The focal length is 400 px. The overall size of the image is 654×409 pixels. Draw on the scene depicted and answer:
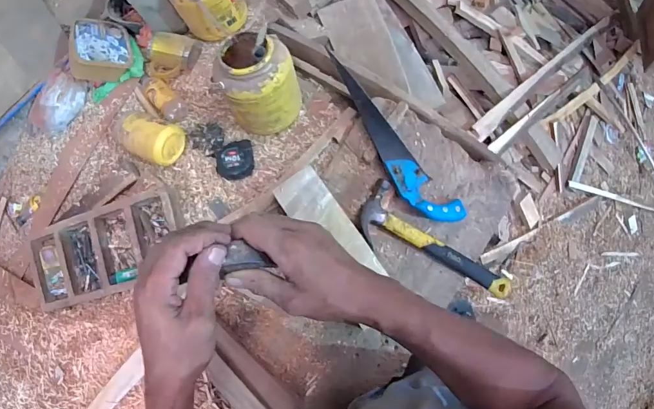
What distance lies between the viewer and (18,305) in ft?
2.37

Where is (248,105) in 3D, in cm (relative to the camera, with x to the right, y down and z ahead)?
(-14.4, -18.9, 72.3)

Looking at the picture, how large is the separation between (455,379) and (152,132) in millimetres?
702

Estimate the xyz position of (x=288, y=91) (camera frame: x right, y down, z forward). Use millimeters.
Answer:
(-70, -222, 752)

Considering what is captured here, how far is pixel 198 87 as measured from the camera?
90.2 cm

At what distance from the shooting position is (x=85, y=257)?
0.72 meters

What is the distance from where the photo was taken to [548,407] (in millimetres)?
320

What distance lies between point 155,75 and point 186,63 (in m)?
0.08

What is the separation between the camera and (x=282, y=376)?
702mm

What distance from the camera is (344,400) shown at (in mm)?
680

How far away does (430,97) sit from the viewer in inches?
44.68

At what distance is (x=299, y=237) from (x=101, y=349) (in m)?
0.63

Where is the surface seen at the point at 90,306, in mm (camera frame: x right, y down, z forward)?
(-489, 209, 697)

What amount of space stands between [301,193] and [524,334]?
1.09 m

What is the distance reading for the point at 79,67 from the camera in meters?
0.81

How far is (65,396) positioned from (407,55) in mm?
1291

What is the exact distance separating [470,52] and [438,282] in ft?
2.44

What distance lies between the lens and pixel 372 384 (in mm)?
687
